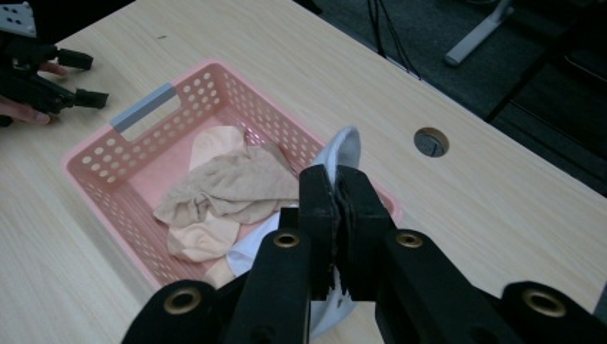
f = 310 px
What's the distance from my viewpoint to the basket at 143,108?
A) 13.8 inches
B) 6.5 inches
A)
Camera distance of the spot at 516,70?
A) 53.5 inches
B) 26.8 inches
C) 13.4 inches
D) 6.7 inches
A)
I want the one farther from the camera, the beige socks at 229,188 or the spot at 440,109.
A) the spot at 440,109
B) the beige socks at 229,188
A)
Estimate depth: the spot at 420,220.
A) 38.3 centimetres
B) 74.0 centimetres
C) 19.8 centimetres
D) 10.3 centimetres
A)
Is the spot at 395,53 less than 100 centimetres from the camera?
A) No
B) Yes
A)
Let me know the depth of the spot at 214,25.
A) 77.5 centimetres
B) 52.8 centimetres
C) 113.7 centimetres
B)
